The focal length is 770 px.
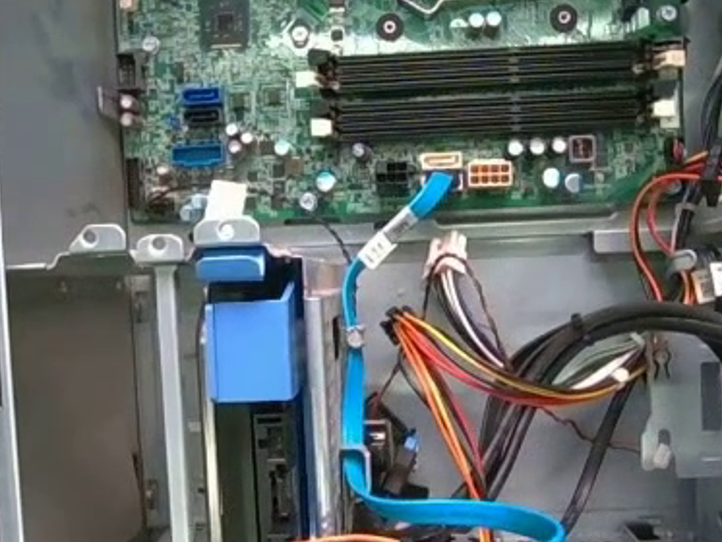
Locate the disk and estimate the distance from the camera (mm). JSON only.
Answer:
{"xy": [262, 488], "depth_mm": 206}

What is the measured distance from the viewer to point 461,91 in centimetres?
33.8

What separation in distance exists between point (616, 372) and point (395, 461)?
0.103m

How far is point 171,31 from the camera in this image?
349 mm

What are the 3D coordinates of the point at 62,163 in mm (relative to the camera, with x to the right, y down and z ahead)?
(-113, -40, 294)

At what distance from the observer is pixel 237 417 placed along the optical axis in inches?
8.10

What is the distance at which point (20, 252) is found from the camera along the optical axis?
0.257 metres

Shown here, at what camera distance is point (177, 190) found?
0.346 metres

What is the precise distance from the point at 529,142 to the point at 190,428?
0.659ft

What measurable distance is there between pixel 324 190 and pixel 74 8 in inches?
4.89

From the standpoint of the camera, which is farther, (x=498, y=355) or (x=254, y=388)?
(x=498, y=355)

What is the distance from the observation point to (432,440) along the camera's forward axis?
353 millimetres

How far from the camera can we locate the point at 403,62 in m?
0.336

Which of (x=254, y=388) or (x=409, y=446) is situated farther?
(x=409, y=446)

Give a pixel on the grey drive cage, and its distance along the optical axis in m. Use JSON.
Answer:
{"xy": [105, 421], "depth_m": 0.317}

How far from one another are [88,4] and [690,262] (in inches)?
10.56

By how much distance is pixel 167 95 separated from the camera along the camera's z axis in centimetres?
34.8

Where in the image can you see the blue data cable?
(500, 521)

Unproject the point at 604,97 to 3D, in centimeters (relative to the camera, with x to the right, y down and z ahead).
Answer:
(10.5, -7.4, 33.2)

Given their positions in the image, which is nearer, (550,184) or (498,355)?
(498,355)
